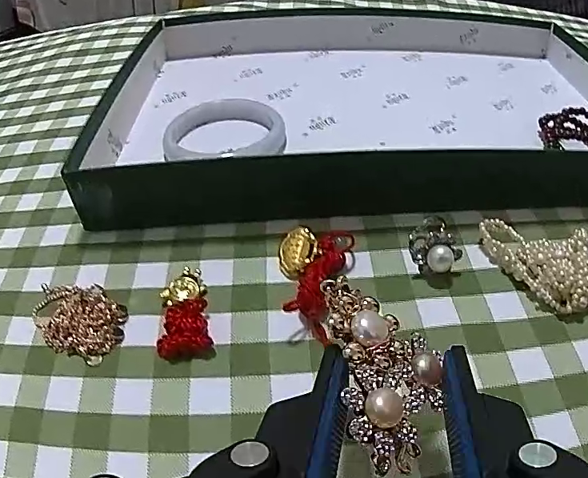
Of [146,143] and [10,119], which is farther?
[10,119]

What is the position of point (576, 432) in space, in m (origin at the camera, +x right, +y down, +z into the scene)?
(0.093, 0.067, 0.138)

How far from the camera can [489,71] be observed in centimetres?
34.4

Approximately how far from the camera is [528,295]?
0.185 metres

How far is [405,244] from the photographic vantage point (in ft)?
0.690

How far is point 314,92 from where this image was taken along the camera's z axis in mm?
315

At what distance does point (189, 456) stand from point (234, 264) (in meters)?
0.085

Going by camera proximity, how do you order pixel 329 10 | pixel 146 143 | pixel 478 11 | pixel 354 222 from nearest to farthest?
1. pixel 354 222
2. pixel 146 143
3. pixel 329 10
4. pixel 478 11

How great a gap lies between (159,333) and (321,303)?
0.063m

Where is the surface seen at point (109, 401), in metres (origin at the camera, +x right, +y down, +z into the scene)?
(-0.068, 0.056, 0.160)

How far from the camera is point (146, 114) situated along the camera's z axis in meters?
0.305

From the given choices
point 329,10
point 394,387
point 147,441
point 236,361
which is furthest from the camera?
point 329,10

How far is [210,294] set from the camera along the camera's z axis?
195mm

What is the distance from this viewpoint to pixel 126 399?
0.161 meters

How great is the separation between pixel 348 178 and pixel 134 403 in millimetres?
125

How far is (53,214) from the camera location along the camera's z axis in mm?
238

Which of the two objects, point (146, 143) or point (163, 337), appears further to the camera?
point (146, 143)

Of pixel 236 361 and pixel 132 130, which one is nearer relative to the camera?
pixel 236 361

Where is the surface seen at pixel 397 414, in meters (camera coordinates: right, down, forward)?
(0.022, 0.040, 0.105)

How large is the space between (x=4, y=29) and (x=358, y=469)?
242.0 centimetres

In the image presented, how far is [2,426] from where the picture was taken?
15.1 cm

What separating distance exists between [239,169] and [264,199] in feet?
0.067

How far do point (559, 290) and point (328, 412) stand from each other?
12.9cm
